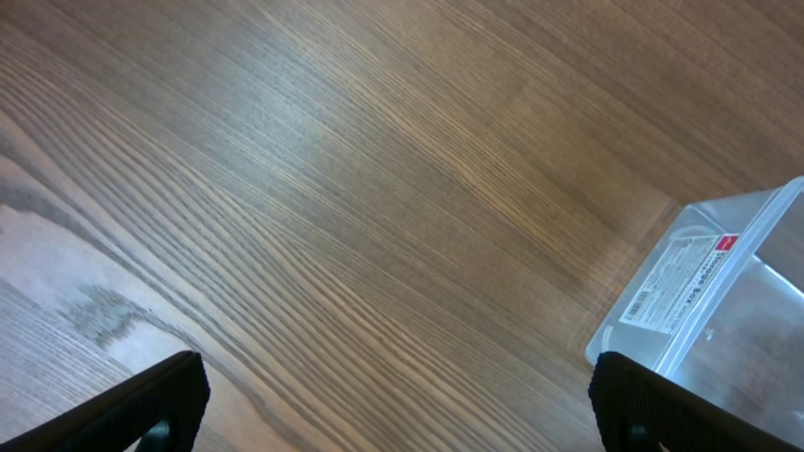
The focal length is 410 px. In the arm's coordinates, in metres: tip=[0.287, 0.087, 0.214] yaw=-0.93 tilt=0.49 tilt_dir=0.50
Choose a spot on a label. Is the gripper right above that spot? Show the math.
Label: at (685, 270)
Spot straight below the gripper: (377, 279)
Gap right in the picture ~ 0.207 m
Gap up in the picture ~ 0.013 m
Picture right, in the arm's axes = (cos(yaw), sin(yaw)) = (cos(-0.93), sin(-0.93)) = (0.598, -0.802)
Picture up, in the arm's axes = (-sin(yaw), cos(yaw)) = (0.802, 0.598)
Move = gap right * picture right + gap up * picture up = 0.207 * (0.598, -0.802) + 0.013 * (0.802, 0.598) = (0.134, -0.158) m
Target = tip + move = (0.287, 0.087) + (0.134, -0.158) = (0.421, -0.071) m
Distance to move = sqrt(0.134**2 + (-0.158)**2) = 0.207 m
Lined up (within 0.02 m)? 0.207 >= 0.02, so no
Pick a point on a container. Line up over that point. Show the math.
Container: at (726, 337)
Spot straight below the gripper: (377, 279)
Gap right in the picture ~ 0.294 m
Gap up in the picture ~ -0.047 m
Picture right, in the arm's axes = (cos(yaw), sin(yaw)) = (cos(-0.93), sin(-0.93)) = (0.598, -0.802)
Picture up, in the arm's axes = (-sin(yaw), cos(yaw)) = (0.802, 0.598)
Move = gap right * picture right + gap up * picture up = 0.294 * (0.598, -0.802) + (-0.047) * (0.802, 0.598) = (0.138, -0.264) m
Target = tip + move = (0.287, 0.087) + (0.138, -0.264) = (0.425, -0.177) m
Distance to move = sqrt(0.138**2 + (-0.264)**2) = 0.298 m
Lined up before moving (within 0.02 m)? 0.298 >= 0.02, so no
